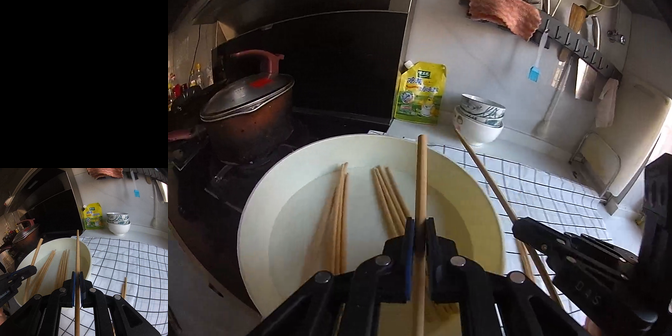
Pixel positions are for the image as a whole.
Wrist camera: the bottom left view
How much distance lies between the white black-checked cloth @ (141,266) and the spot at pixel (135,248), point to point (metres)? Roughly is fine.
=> 0.09 metres.
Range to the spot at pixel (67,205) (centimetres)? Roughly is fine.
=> 43 centimetres.
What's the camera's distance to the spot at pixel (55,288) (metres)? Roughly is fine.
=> 0.21 metres.
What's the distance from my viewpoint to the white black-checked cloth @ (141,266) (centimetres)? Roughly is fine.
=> 23 centimetres.
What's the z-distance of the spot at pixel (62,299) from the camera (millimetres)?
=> 65 millimetres.
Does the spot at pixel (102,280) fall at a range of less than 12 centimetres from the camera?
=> Nope.
